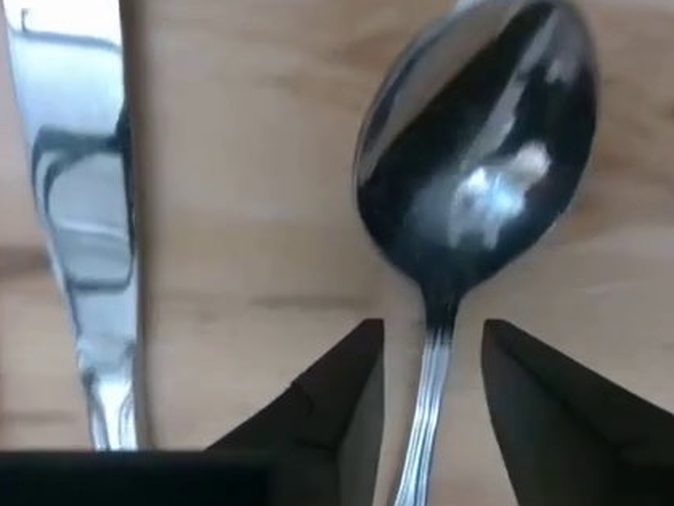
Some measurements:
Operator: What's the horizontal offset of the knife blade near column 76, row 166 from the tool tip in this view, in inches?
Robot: I'd say 2.7 in left.
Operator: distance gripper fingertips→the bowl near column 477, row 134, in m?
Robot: Approximately 0.044 m.
